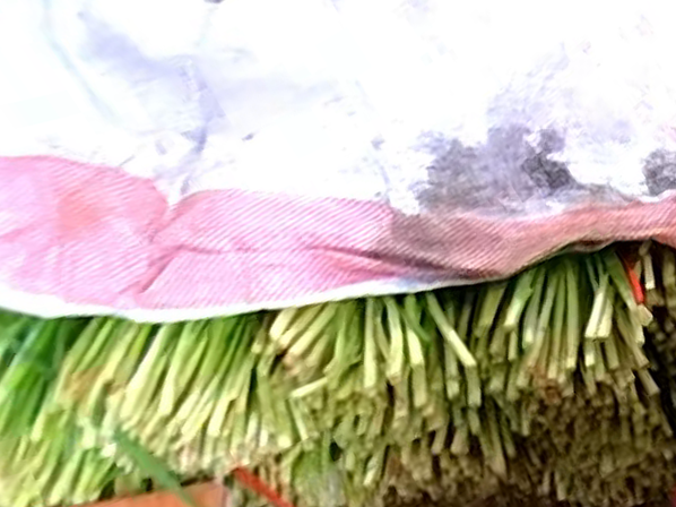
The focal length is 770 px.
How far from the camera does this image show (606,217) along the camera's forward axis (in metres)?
0.43

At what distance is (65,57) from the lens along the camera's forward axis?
1.618ft

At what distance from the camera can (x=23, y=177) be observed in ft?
1.45

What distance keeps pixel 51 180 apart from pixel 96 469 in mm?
163

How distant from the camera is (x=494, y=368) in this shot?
42.9 centimetres

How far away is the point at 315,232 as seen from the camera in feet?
1.41

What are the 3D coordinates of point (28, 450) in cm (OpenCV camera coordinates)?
(-15.4, 10.2, 44.1)

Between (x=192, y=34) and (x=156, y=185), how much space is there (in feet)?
0.34

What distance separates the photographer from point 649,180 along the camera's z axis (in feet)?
1.52

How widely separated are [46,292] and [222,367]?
9.8 cm

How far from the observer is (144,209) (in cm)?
44.3

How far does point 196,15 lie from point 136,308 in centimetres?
18.8

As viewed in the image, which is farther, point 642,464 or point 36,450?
point 642,464

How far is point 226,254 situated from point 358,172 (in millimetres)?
83

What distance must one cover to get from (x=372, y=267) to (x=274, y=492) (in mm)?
165

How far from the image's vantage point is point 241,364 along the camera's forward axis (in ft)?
1.51

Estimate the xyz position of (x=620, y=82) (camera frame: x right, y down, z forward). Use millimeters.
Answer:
(191, -117, 497)

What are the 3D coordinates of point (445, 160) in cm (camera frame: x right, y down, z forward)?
(6.7, -5.6, 46.4)

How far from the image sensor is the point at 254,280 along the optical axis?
1.394 feet
